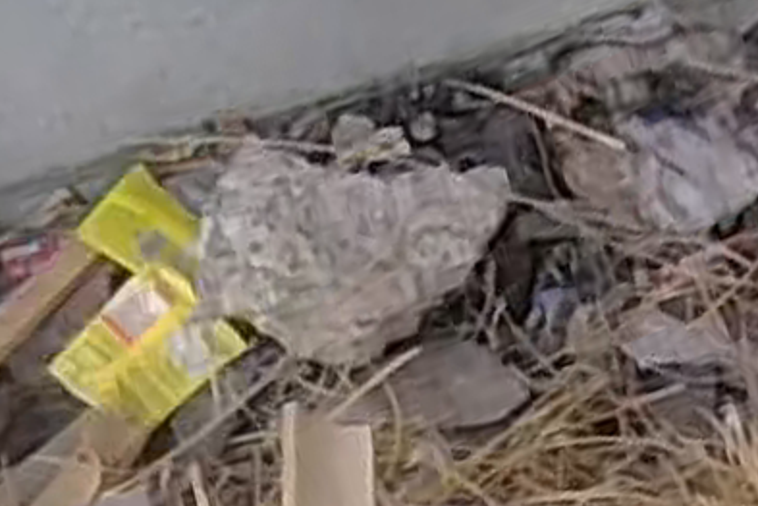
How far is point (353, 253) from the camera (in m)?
1.057
